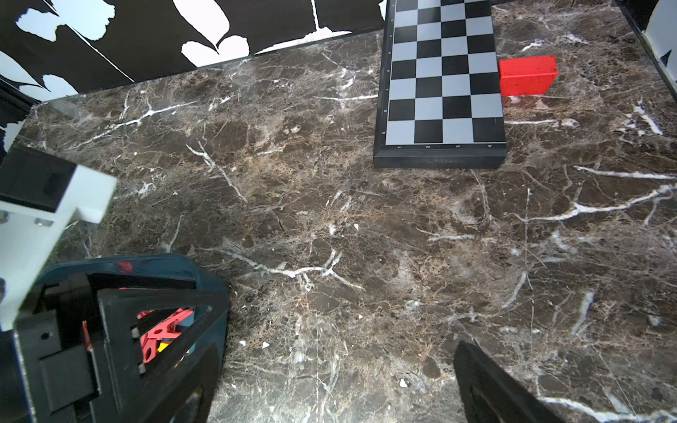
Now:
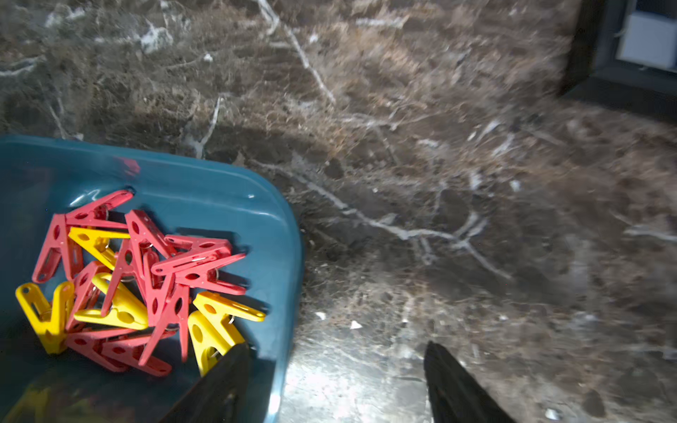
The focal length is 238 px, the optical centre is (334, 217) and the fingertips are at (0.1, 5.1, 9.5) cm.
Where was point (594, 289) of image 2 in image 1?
[416, 283]
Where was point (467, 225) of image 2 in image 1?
[330, 259]
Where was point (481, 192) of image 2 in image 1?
[337, 235]
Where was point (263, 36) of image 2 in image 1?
[206, 174]
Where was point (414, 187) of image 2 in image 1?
[296, 242]
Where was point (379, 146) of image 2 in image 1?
[274, 221]
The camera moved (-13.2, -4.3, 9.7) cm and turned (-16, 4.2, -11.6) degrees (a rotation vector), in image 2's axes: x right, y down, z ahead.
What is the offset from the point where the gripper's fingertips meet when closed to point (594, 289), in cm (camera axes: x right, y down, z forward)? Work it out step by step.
Match in image 1: (416, 283)
Lens distortion: small
Without the rotation = (416, 283) rotated by (16, -4.2, 11.6) degrees = (386, 227)
Shift in x = 386 - 594 = -208 px
Pixels from centre = 386 - 334 = 52 px
Depth = (focal length * move right - pixels from centre * move ahead) / shift = (238 * (-13.2) - 52 * 9.7) / (-208) = (-3141.6 - 504.4) / (-208) = -3646 / (-208) = 17.5 cm
Right of the camera ~ 19.2 cm
Down from the camera ~ 5.0 cm
From the fingertips = (right, down, depth) - fingertips = (19.2, 5.0, 17.5) - (0.1, 5.1, 9.5) = (19.1, -0.1, 8.0) cm
Between the fingers? no
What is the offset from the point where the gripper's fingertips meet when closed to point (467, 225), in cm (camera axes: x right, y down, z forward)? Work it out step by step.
Match in image 1: (330, 259)
Lens distortion: small
Without the rotation = (330, 259) rotated by (16, -4.2, 11.6) degrees = (311, 189)
Shift in x = 311 - 467 = -156 px
Pixels from centre = 311 - 334 = -23 px
Depth = (focal length * move right - pixels from centre * move ahead) / shift = (238 * (-13.2) - (-23) * 9.7) / (-156) = (-3141.6 - (-223.1)) / (-156) = -2918.5 / (-156) = 18.7 cm
Right of the camera = (x - centre x) * depth / focal length = (467 - 334) * 18.7 / 238 = 10.4 cm
Down from the camera = (y - centre y) * depth / focal length = (225 - 217) * 18.7 / 238 = 0.6 cm
From the fingertips = (right, down, depth) - fingertips = (10.4, 0.6, 18.7) - (0.1, 5.1, 9.5) = (10.3, -4.5, 9.2) cm
Between the fingers? no
